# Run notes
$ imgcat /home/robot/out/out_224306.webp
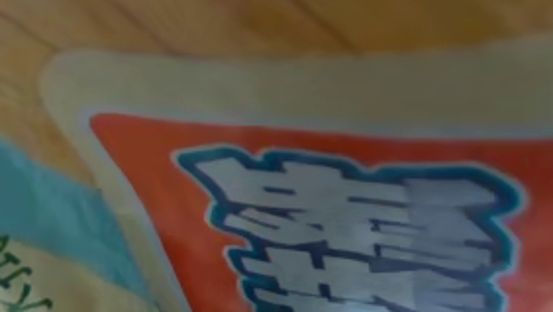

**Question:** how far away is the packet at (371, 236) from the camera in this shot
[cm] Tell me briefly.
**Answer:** 10.0 centimeters, roughly.

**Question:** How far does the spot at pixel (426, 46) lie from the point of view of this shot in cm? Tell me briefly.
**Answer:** Estimated at 10.0 centimeters.

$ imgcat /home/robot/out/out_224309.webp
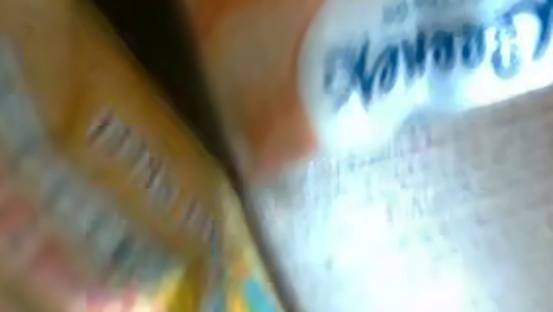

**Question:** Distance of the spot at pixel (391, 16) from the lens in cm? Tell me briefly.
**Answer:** Depth: 7.6 centimeters.

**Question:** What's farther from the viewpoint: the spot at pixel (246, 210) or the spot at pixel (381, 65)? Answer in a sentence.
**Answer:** The spot at pixel (246, 210) lies farther out.

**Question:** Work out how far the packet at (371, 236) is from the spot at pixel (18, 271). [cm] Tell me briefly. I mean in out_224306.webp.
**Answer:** Around 5.6 centimeters, point to point.

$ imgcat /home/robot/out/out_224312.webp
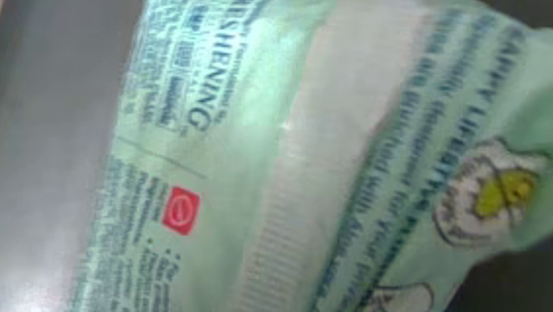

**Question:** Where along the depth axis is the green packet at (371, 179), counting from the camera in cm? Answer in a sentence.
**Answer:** It's roughly 6.9 centimeters from the lens.

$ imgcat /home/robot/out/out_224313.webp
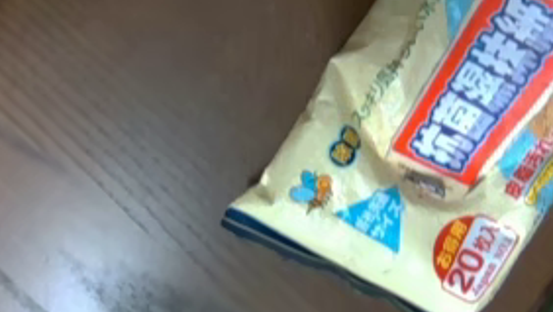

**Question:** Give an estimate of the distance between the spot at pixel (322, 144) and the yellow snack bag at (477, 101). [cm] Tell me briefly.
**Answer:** Close to 6.7 centimeters.

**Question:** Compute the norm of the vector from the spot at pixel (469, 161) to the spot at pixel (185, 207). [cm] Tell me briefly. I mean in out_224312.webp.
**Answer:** Approximately 3.3 centimeters.

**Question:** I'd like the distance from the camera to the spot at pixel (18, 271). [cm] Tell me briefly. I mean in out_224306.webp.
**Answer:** 9.8 centimeters, roughly.

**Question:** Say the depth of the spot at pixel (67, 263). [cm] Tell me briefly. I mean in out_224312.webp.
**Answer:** About 11.6 centimeters from the camera.

